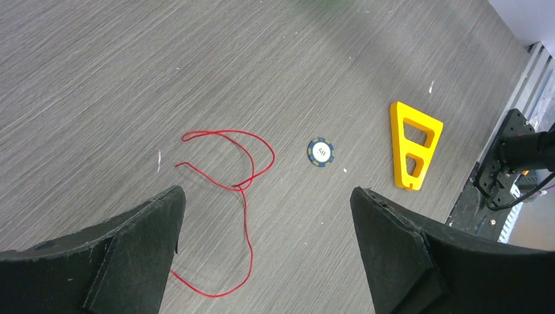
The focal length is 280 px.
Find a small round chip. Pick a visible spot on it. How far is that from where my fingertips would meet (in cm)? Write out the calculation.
Where the fingertips would meet: pixel (271, 192), depth: about 14.9 cm
Small round chip: pixel (321, 147), depth: about 38.6 cm
Forward = object depth - fingertip depth = 38.6 - 14.9 = 23.7 cm
Right of the fingertips: about 6.2 cm
Down from the fingertips: about -3.2 cm
Total distance = sqrt(forward^2 + right^2 + down^2) = sqrt(23.7^2 + 6.2^2 + (-3.2)^2) = 24.7 cm
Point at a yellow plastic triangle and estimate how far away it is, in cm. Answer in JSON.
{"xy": [405, 114], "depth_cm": 43.2}
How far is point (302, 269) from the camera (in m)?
0.353
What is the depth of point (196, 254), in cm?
31.3
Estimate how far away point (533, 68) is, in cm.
59.9
